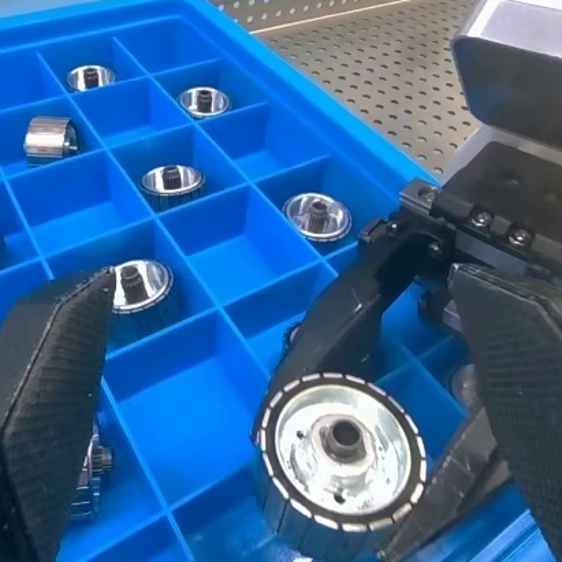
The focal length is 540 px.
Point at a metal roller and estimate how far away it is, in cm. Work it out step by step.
Location: (343, 462)
Edge pixels: (270, 401), (393, 525)
Size in the image = √((393 − 270)² + (525 − 401)²) = 175 px
Real size ≈ 3.8 cm
Distance = focal length × real size / size in the image = 540 × 3.8 / 175 = 11.7 cm
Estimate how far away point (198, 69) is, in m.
0.335
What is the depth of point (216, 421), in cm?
20.7
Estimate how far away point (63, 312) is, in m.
0.079
